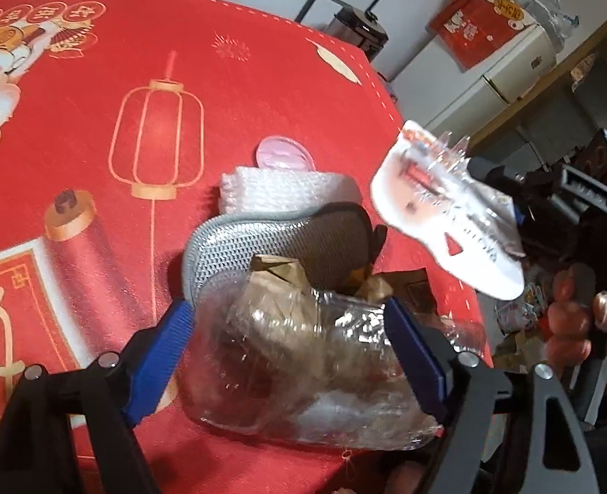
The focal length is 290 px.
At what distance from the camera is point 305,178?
235 mm

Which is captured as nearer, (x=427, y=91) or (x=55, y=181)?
(x=55, y=181)

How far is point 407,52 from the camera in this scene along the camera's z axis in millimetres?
1578

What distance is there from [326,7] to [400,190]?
156.9 cm

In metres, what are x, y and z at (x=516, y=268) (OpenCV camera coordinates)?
(0.128, 0.016, 0.140)

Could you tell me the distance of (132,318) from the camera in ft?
0.565

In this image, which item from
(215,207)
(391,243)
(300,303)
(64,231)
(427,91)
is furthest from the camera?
(427,91)

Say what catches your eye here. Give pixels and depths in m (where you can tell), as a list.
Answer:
- grey mesh insole (261, 238)
- clear plastic container (303, 371)
- pink round lid (284, 154): 0.301 m

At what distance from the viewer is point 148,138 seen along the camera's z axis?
228 millimetres

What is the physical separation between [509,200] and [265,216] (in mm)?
185

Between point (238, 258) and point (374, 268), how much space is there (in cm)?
16.8

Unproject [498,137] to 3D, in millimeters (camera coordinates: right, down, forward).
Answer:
(1508, -794, 1740)

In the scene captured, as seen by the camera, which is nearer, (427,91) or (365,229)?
(365,229)

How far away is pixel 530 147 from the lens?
2328 mm

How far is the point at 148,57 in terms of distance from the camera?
261mm

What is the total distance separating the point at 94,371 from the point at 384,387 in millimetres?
131

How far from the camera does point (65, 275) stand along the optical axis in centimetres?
15.4

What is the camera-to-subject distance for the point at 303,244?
0.208m
